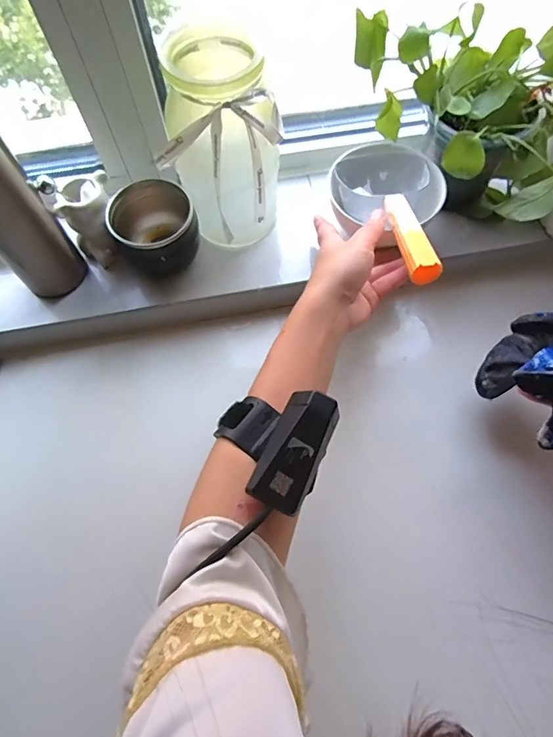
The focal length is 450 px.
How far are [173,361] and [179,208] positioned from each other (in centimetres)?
17.3

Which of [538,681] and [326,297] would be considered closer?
[326,297]

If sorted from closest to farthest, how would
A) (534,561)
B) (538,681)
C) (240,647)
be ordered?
(240,647) → (538,681) → (534,561)

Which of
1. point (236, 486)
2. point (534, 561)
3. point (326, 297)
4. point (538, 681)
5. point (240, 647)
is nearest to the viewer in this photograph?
point (240, 647)

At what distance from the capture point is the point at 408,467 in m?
0.46

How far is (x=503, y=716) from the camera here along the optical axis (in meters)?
0.37

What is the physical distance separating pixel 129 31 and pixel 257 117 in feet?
0.44

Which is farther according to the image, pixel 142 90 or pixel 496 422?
pixel 496 422

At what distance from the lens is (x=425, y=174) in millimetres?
445

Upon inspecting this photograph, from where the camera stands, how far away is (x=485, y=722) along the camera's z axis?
1.195ft

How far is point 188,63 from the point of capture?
0.38m

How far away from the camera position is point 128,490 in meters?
0.52

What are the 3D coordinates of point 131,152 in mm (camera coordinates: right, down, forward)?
(-153, -229, 471)

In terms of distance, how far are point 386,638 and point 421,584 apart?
5.8 cm

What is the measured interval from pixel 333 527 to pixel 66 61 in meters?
0.48

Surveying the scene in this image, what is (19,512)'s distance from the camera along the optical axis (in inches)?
17.54

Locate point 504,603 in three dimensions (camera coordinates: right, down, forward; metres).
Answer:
(0.209, 0.216, 0.409)

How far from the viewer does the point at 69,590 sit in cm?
46.3

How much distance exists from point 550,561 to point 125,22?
0.60m

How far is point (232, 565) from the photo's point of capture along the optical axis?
0.24m

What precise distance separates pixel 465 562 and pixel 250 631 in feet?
0.98

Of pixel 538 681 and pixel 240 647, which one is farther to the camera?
pixel 538 681

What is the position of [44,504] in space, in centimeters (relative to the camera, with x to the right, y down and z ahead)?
(-24.1, 14.1, 46.3)
